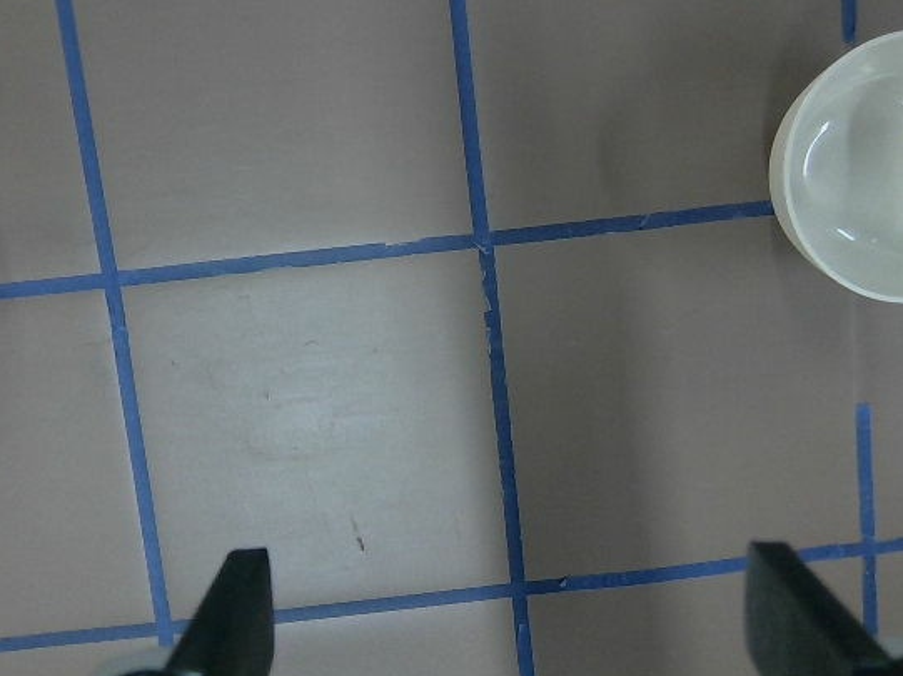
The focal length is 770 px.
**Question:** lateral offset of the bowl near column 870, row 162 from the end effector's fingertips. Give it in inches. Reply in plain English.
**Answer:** Looks like 10.1 inches to the right.

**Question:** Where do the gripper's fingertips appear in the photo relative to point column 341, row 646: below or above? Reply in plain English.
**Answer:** In the photo, the gripper's fingertips are above point column 341, row 646.

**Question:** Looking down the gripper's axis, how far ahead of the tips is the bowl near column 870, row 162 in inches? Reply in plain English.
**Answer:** 13.6 inches from the fingertips.

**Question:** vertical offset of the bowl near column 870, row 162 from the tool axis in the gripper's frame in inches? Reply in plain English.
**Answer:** Looks like 3.8 inches up.

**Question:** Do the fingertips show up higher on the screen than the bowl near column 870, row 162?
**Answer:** No.

